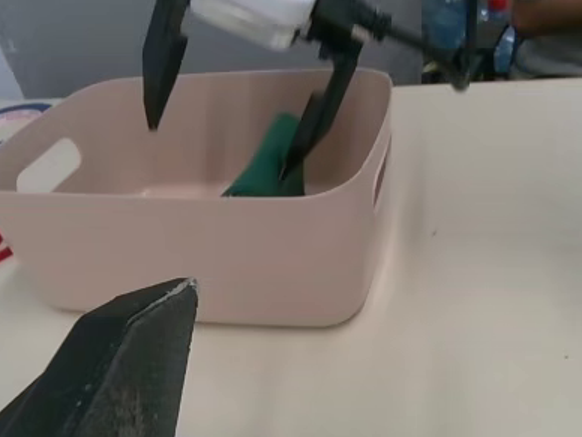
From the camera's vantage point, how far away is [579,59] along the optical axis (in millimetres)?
904

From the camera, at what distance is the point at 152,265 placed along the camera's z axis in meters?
0.316

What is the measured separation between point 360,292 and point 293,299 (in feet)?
0.132

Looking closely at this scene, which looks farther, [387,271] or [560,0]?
[560,0]

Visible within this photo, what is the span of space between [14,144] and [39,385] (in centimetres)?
35.4

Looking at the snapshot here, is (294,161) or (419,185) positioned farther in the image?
(419,185)

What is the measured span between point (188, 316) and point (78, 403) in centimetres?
3.7

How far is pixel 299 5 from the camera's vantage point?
223mm

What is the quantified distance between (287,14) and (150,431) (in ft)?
0.597

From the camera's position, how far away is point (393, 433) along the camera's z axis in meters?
0.275

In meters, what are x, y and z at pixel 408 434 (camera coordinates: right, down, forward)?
(0.056, 0.102, 0.272)

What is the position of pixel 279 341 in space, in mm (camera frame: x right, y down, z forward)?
(-6, 71, 340)

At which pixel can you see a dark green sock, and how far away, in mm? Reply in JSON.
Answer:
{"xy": [263, 158], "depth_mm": 341}

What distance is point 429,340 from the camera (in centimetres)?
31.9

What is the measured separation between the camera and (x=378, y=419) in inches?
11.14

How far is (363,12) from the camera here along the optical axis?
9.39 inches

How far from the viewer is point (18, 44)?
823 mm

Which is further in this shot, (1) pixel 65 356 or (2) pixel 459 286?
(2) pixel 459 286
